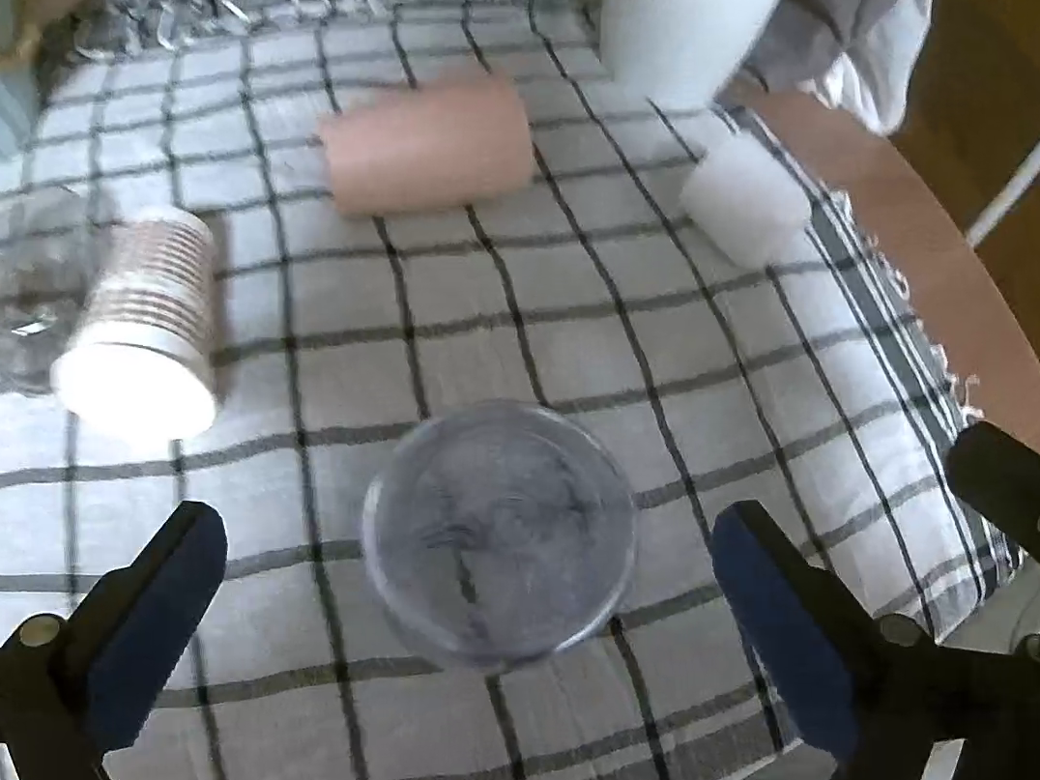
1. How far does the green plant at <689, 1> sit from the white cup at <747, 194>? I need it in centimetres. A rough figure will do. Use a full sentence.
A string stretched from the white cup at <747, 194> to the green plant at <689, 1> would measure 16 centimetres.
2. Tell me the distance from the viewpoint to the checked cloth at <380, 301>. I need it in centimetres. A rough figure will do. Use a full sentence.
The checked cloth at <380, 301> is at a depth of 30 centimetres.
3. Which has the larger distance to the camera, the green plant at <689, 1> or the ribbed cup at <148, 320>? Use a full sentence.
Comparing the ribbed cup at <148, 320> and the green plant at <689, 1>, the more distant object is the green plant.
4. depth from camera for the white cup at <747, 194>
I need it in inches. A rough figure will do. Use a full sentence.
The white cup at <747, 194> is at a depth of 12 inches.
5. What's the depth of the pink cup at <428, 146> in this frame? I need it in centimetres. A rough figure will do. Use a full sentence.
The range from the camera to the pink cup at <428, 146> is 30 centimetres.
